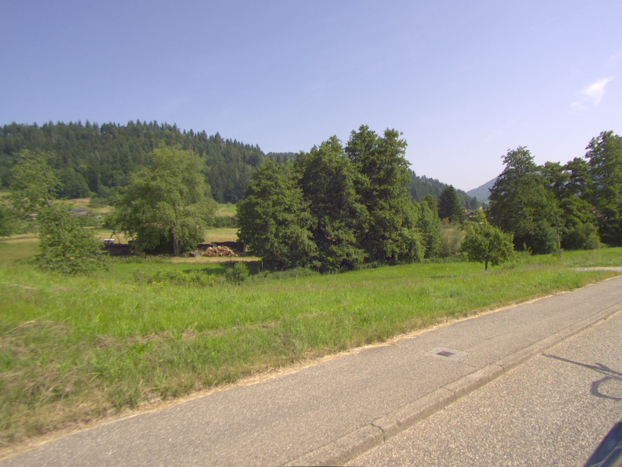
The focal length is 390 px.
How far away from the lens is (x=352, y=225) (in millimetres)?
52956

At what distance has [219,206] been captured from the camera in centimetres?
7191

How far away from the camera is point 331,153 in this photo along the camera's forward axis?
53.2 meters

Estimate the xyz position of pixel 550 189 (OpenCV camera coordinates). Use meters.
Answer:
(44.86, -7.88, 70.98)

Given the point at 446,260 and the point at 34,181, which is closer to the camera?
the point at 34,181

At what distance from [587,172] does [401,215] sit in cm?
4129

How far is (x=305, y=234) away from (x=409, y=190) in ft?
59.8

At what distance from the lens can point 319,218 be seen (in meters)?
52.1

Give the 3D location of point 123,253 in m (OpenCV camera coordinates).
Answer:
(-34.20, 3.48, 71.30)

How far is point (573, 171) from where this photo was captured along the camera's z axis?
72.3 meters

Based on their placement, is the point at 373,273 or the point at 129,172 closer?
the point at 373,273

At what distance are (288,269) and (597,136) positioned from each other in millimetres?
70170

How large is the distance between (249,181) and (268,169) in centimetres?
298

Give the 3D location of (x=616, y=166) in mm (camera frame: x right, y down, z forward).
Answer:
(55480, -11614, 68372)

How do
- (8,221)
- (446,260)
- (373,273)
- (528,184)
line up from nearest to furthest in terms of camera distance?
(8,221) < (373,273) < (446,260) < (528,184)

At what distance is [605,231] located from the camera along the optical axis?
245 ft

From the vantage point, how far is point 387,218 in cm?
5184

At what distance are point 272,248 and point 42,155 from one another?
24896 millimetres

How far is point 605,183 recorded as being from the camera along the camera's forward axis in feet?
242

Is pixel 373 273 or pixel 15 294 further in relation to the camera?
pixel 373 273

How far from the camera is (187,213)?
226ft

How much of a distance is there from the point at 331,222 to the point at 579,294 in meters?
43.2

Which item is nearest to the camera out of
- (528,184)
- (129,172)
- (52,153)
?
(52,153)
